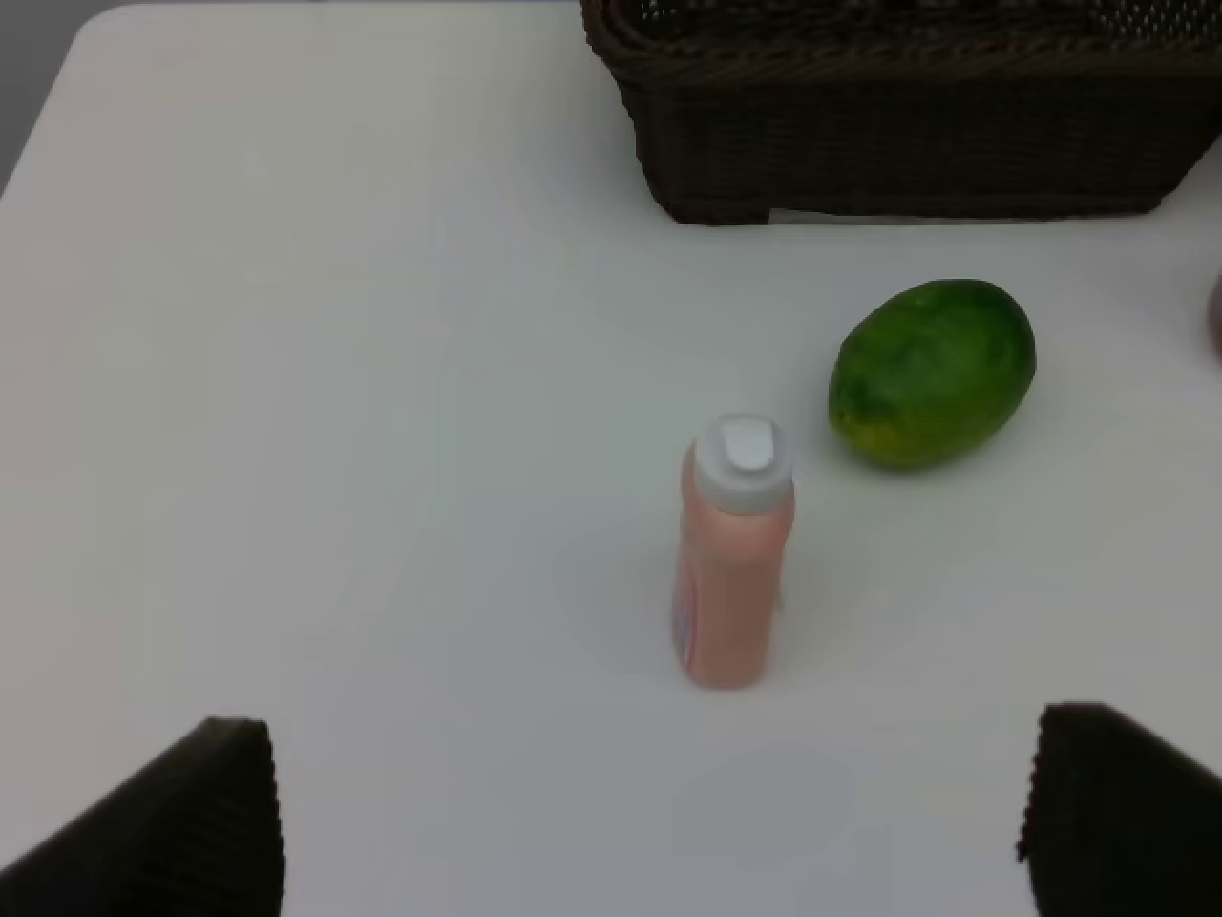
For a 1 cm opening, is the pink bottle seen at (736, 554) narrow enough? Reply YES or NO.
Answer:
NO
